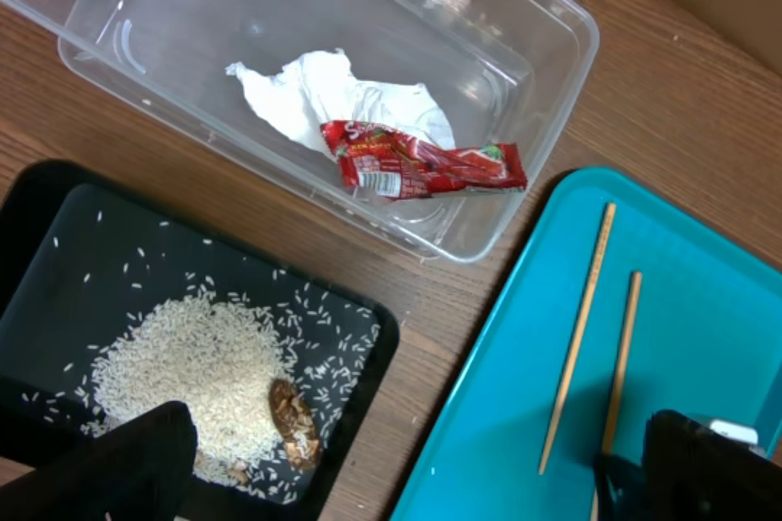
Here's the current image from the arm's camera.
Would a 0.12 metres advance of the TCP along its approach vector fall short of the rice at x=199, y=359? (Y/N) Y
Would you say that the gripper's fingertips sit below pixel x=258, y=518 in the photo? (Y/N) N
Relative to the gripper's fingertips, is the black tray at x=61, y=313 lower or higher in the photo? higher
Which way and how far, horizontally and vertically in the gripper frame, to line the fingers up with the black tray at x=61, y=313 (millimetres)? 255 millimetres to the left, 106 millimetres down
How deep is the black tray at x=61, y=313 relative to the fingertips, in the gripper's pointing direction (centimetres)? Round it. 21 centimetres
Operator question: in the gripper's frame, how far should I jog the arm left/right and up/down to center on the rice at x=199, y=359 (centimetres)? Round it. 16 centimetres to the left, 15 centimetres down
